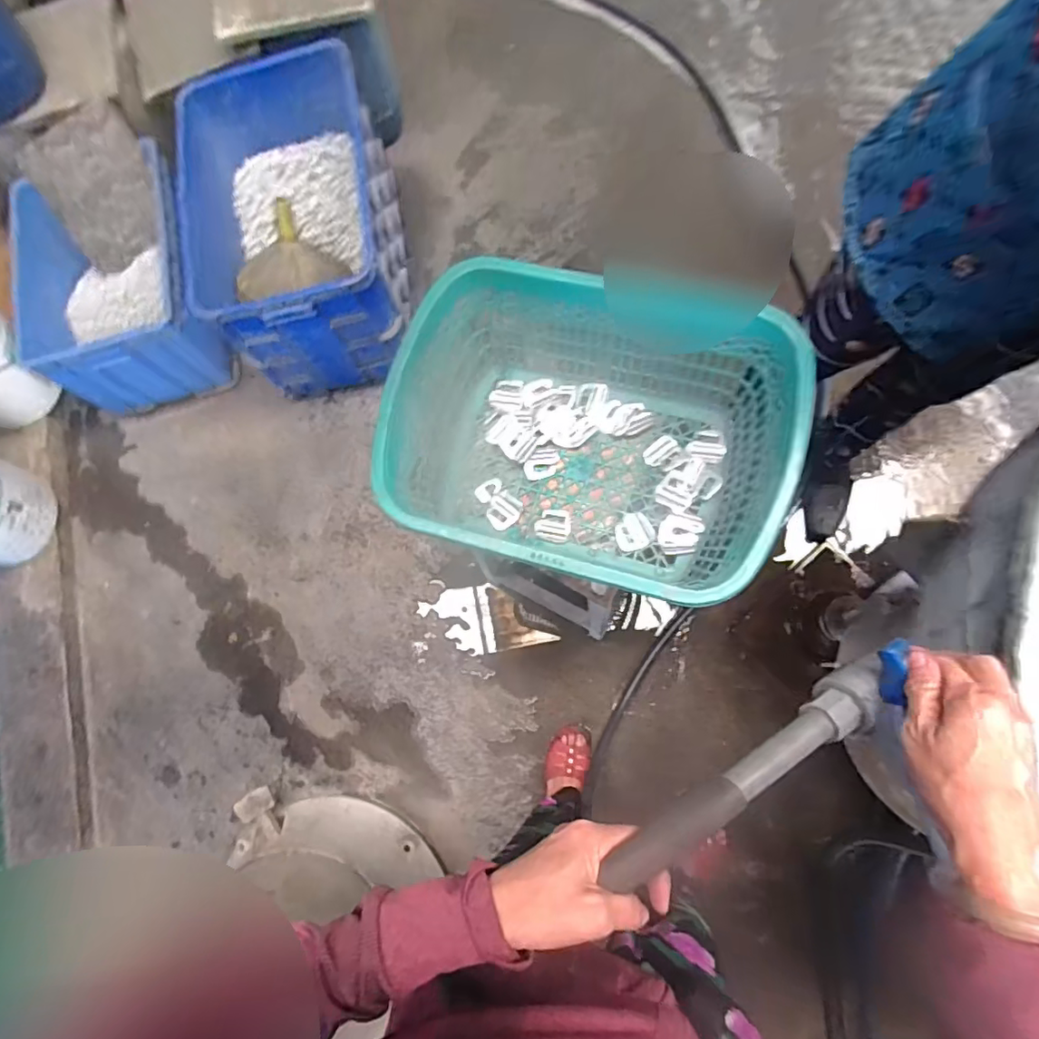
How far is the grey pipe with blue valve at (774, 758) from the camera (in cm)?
34.5
